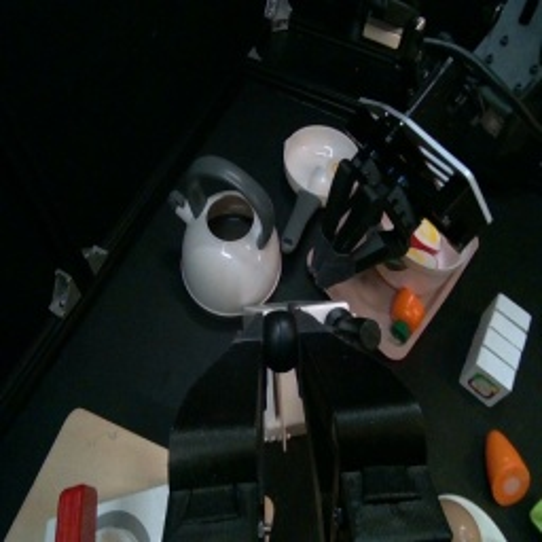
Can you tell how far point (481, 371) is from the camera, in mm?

approx. 342 mm

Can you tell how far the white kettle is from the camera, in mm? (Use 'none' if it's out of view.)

approx. 361 mm

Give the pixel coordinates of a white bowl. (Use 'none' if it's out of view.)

(318, 155)

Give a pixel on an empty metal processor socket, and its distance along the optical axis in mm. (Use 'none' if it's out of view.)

none

